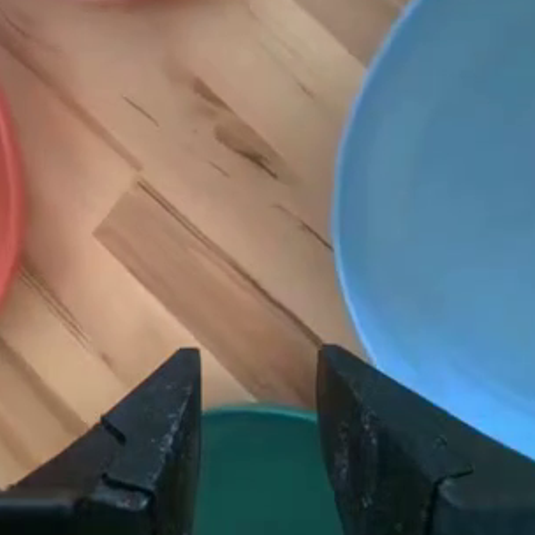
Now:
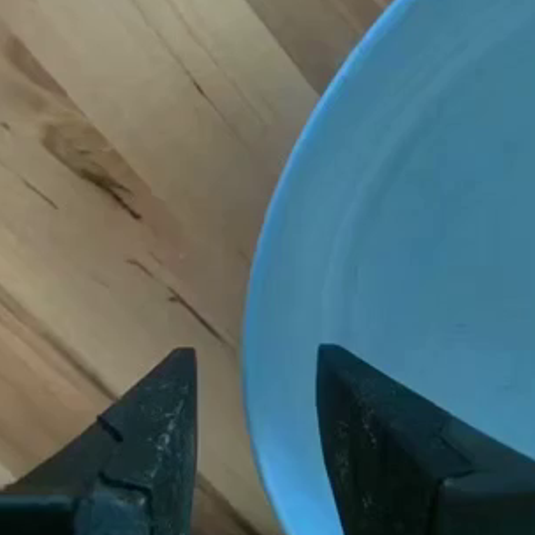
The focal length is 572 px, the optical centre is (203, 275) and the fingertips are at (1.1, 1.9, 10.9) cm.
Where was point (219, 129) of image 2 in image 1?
[321, 115]
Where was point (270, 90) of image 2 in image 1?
[349, 85]
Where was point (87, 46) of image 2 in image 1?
[237, 76]
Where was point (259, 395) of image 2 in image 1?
[354, 278]
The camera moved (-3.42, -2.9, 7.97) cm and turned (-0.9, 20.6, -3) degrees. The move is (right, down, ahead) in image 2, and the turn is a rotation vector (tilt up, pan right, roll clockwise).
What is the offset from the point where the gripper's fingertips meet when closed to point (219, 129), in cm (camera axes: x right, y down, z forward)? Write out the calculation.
Match in image 1: (321, 115)
Lens distortion: small
With the camera's turn undone = (321, 115) rotated by (0.9, -20.6, 3) degrees = (122, 108)
Disparity in x = 122 - 219 = -97 px
Pixels from centre = 122 - 203 = -81 px
Depth = (focal length · move right - pixels from centre · move ahead) / disparity = (572 · (-3.42) - (-81) · 7.97) / (-97) = (-1956.24 - (-645.57)) / (-97) = -1310.67 / (-97) = 13.5 cm
Right of the camera = (x - centre x) · depth / focal length = (219 - 203) · 13.5 / 572 = 0.4 cm
Down from the camera = (y - centre y) · depth / focal length = (129 - 275) · 13.5 / 572 = -3.4 cm
Offset = (right, down, depth) - fingertips = (0.4, -3.4, 13.5) - (1.1, 1.9, 10.9) = (-0.7, -5.3, 2.6) cm
Would closing now pinch that exact spot? no
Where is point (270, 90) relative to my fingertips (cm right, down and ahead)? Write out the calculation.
Match in image 1: (349, 85)
Lens distortion: small
With the camera's turn undone = (349, 85) rotated by (0.9, -20.6, 3) degrees = (150, 83)
Disparity in x = 150 - 270 = -120 px
Pixels from centre = 150 - 203 = -53 px
Depth = (focal length · move right - pixels from centre · move ahead) / disparity = (572 · (-3.42) - (-53) · 7.97) / (-120) = (-1956.24 - (-422.41)) / (-120) = -1533.83 / (-120) = 12.8 cm
Right of the camera = (x - centre x) · depth / focal length = (270 - 203) · 12.8 / 572 = 1.5 cm
Down from the camera = (y - centre y) · depth / focal length = (90 - 275) · 12.8 / 572 = -4.1 cm
Offset = (right, down, depth) - fingertips = (1.5, -4.1, 12.8) - (1.1, 1.9, 10.9) = (0.4, -6.0, 1.9) cm
Would closing now pinch that exact spot? no
